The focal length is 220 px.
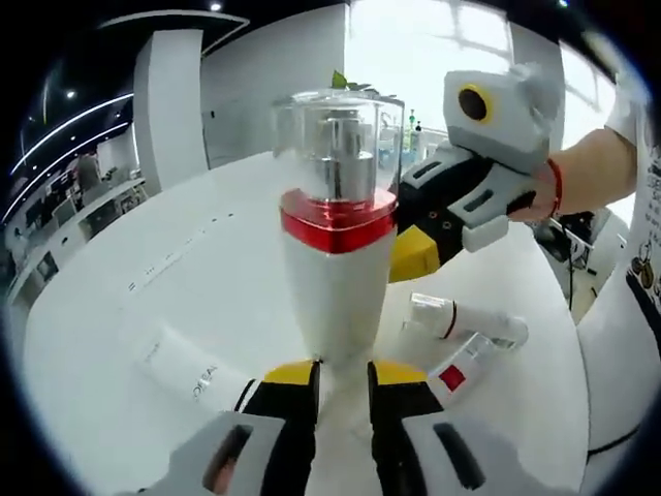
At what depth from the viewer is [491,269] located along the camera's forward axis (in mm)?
249

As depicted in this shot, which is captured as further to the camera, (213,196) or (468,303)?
(213,196)

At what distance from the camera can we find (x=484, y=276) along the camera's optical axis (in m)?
0.238

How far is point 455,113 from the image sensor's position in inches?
4.43

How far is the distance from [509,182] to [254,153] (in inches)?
110.65

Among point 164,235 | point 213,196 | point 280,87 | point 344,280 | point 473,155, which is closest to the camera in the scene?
point 344,280

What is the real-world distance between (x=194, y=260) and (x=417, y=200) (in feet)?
0.954

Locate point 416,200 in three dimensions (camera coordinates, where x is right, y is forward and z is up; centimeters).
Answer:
(5.5, 14.6, 4.2)

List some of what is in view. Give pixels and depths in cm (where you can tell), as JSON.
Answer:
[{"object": "white bottle", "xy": [339, 279], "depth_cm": 8.0}, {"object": "white table", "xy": [155, 289], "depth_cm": 21.0}, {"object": "red ring", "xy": [335, 236]}, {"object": "white tube", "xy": [191, 374], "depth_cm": 13.5}, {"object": "red label", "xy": [457, 374], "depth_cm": 11.5}]

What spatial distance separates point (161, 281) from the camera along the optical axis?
0.224m

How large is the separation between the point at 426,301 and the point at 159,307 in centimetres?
29.3

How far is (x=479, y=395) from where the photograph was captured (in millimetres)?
123

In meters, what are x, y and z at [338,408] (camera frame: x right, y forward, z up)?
(-0.001, 0.128, -0.105)

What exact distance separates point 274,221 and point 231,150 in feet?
9.164

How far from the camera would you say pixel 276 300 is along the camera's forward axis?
8.29 inches

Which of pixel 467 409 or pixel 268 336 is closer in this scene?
pixel 467 409

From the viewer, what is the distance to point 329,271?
0.255 feet

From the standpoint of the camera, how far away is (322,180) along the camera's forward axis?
6.7 centimetres
